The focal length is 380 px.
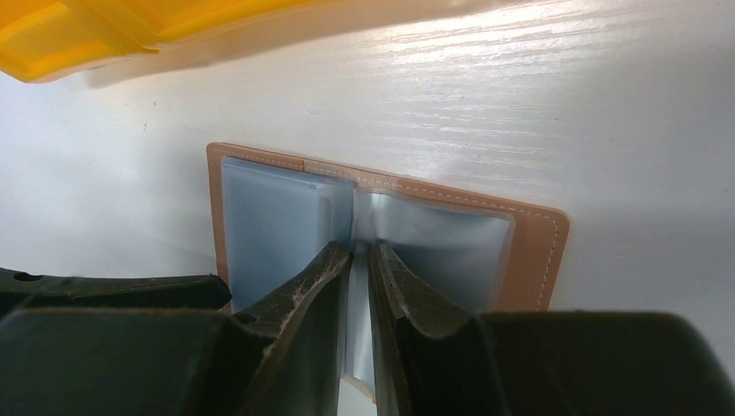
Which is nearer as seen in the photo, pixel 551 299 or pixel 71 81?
pixel 551 299

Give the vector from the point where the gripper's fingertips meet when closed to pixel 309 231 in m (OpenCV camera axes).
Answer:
(-0.020, -0.008, 0.001)

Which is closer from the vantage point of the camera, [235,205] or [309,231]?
[309,231]

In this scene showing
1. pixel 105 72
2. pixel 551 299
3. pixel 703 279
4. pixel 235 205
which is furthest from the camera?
pixel 105 72

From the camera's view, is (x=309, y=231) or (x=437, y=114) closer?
(x=437, y=114)

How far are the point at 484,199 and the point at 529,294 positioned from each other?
0.036m

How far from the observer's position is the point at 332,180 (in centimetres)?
15.0

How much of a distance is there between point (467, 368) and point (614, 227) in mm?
96

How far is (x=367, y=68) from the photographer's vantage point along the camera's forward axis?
0.443 feet

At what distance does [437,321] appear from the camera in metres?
0.073

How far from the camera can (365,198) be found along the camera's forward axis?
0.148m

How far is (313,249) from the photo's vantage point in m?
0.152

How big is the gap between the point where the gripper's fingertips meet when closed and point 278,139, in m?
0.061

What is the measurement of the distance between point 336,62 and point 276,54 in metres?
0.030

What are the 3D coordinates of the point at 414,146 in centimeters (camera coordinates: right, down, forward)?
(1.8, -2.2, 13.4)

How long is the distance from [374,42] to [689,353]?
0.408 feet

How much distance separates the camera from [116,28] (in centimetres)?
13.5

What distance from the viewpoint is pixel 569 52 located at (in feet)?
0.339

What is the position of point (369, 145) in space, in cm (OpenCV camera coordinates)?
(0.2, -2.3, 14.3)

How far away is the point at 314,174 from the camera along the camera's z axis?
0.512ft

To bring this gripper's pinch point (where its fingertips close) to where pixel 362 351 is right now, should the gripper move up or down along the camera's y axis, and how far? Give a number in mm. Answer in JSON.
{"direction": "down", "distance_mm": 47}

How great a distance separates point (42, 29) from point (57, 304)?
0.115 m

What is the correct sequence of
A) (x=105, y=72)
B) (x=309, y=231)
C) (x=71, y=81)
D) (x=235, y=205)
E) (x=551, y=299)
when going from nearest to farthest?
1. (x=551, y=299)
2. (x=309, y=231)
3. (x=235, y=205)
4. (x=105, y=72)
5. (x=71, y=81)

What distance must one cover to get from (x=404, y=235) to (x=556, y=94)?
2.71 inches

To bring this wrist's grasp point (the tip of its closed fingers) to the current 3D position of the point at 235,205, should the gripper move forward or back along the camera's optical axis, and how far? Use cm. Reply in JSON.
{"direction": "forward", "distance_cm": 2.5}

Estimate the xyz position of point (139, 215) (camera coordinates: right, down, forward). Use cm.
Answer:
(-14.5, 0.6, 24.0)

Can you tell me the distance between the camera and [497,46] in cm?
11.2
